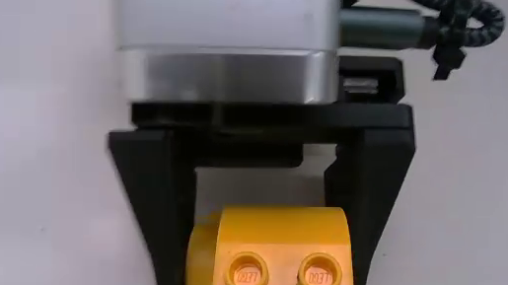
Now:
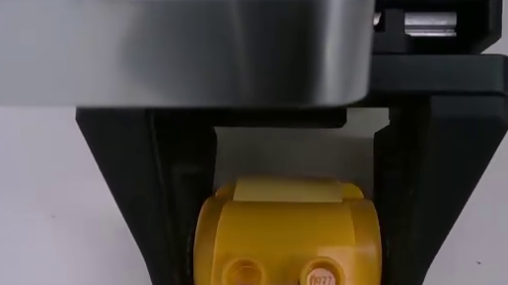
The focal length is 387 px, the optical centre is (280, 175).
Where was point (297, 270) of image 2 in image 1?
moved
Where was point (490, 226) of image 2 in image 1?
[397, 230]
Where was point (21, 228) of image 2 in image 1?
[19, 241]
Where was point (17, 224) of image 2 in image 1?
[16, 238]
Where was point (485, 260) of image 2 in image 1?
[393, 255]
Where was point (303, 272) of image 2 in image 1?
moved
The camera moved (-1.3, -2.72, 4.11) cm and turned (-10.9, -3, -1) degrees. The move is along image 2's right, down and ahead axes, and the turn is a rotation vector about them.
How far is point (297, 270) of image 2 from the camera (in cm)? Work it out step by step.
Same point in image 1: it moved, so can't triangulate
Estimated depth ≈ 8.3 cm
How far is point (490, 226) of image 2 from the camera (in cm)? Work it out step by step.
Same point in image 1: (397, 230)
Lens distortion: small
With the camera's turn undone = (397, 230) rotated by (10.9, 3, 1) degrees = (418, 159)
Parallax in x = 418 - 490 = -72 px
Pixels from centre = 418 - 280 = 138 px
Depth = (focal length · move right - pixels from centre · move ahead) / parallax = (387 · (-1.3) - 138 · 4.11) / (-72) = (-503.1 - 567.18) / (-72) = -1070.28 / (-72) = 14.9 cm
